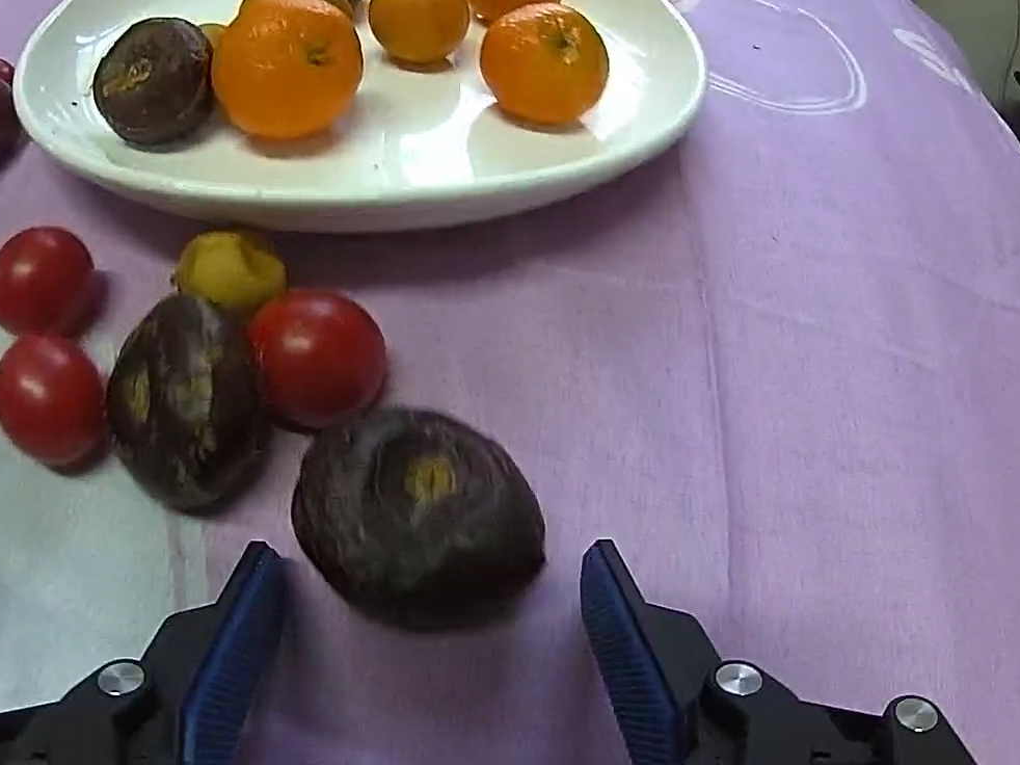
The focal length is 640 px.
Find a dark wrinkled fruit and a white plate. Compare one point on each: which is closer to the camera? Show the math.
Dark wrinkled fruit: at (418, 517), depth ~ 10.9 cm
White plate: at (423, 151), depth ~ 18.9 cm
Compare the depths: 10.9 < 18.9
Closer: dark wrinkled fruit
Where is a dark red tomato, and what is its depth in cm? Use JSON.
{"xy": [48, 385], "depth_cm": 11.9}
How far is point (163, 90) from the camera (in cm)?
16.5
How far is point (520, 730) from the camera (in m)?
0.109
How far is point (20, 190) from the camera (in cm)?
18.2
